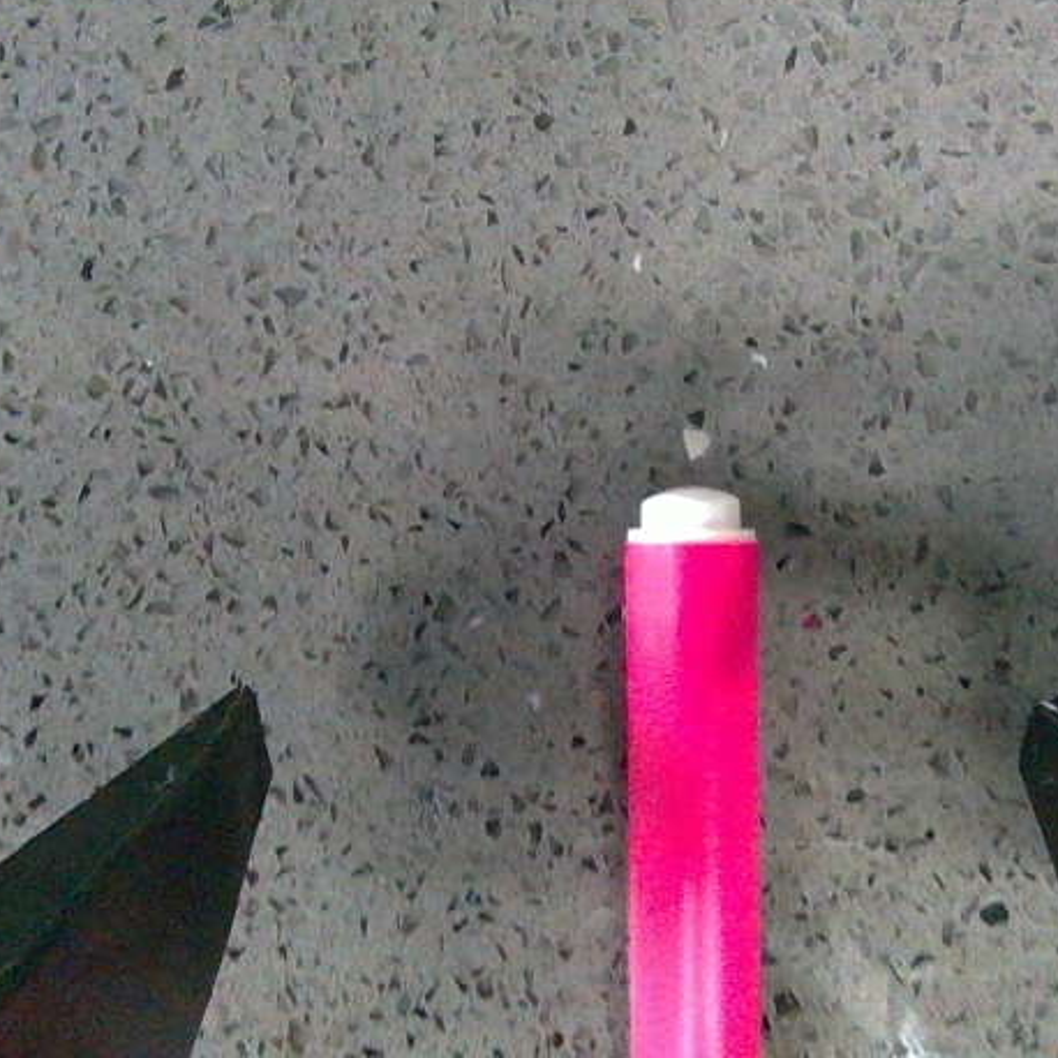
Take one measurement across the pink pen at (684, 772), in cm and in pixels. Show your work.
Real size ≈ 1.4 cm
Edges: (630, 773), (759, 772)
Apparent size = √((759 - 630)² + (773 - 772)²) = 129 px
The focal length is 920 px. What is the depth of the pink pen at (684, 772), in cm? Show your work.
Depth = focal length · real size / apparent size = 920 · 1.4 / 129 = 10.0 cm
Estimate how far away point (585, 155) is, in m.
0.113
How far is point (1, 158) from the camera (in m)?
0.117
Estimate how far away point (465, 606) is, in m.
0.112
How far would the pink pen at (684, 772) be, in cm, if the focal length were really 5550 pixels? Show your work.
Depth = focal length · real size / apparent size = 5550 · 1.4 / 129 = 60.2 cm
